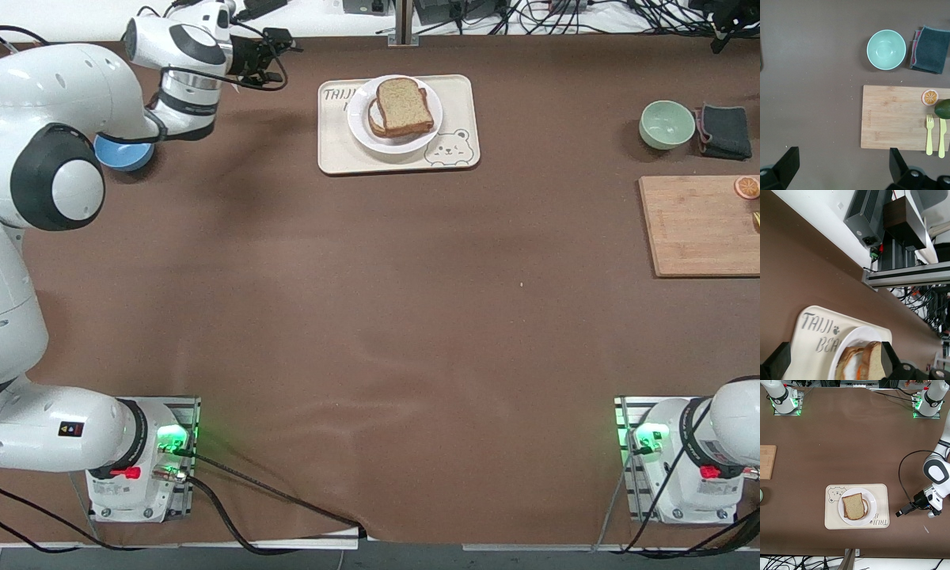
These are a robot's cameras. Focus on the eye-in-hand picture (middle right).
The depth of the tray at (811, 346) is 29 cm.
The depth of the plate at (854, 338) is 38 cm.
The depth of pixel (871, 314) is 48 cm.
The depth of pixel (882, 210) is 47 cm.
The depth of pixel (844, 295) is 39 cm.
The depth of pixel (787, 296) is 26 cm.
